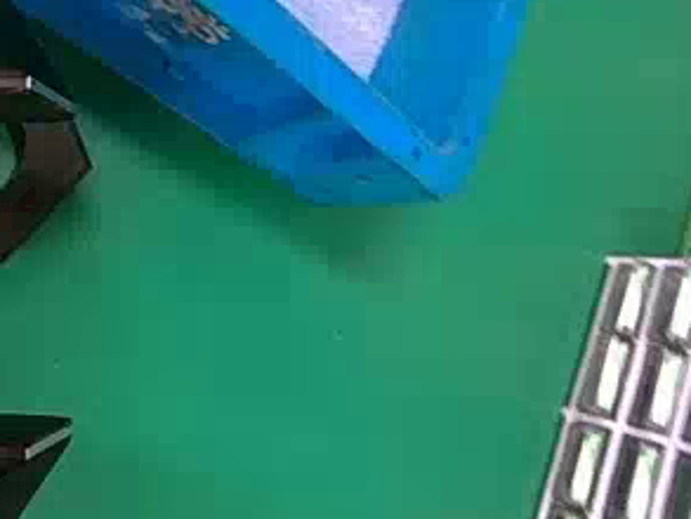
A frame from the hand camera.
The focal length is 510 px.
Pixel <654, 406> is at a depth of 0.45 meters.
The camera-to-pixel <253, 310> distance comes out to 0.29 meters.
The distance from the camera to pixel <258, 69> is 0.21 meters.
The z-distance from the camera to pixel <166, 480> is 0.27 meters.
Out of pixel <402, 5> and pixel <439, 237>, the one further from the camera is pixel <439, 237>.
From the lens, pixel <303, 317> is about 0.31 meters away.
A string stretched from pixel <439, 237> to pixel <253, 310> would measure 0.16 meters.
